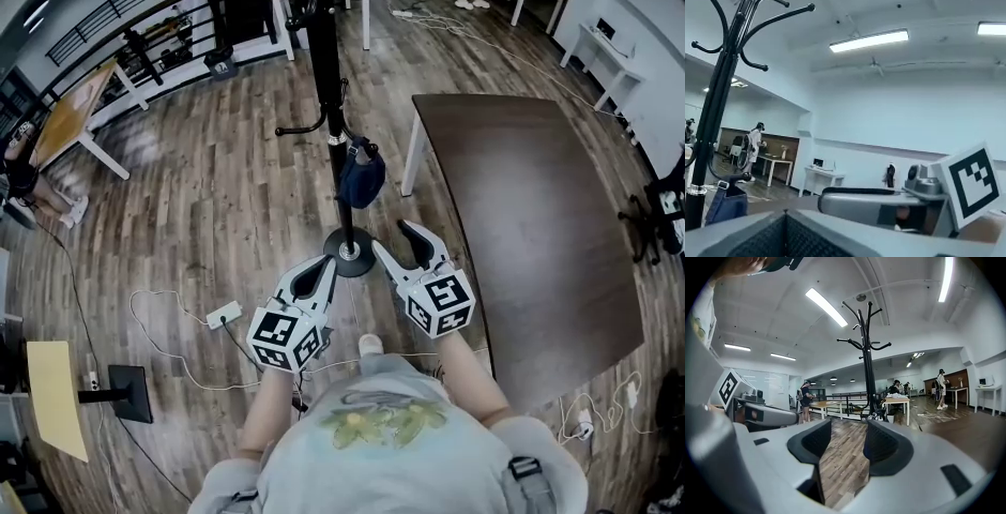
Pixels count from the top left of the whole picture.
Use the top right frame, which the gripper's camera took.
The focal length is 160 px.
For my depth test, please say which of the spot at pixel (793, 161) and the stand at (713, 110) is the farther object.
The spot at pixel (793, 161), by depth.
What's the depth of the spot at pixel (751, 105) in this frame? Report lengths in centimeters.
Close to 427.2 centimeters.
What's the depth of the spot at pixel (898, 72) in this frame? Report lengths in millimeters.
Roughly 3517 millimeters.
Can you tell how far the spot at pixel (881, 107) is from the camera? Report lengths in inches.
About 139.0 inches.
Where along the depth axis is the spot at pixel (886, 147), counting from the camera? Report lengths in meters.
Depth: 3.407 meters.
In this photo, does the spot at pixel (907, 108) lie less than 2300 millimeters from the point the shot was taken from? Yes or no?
No
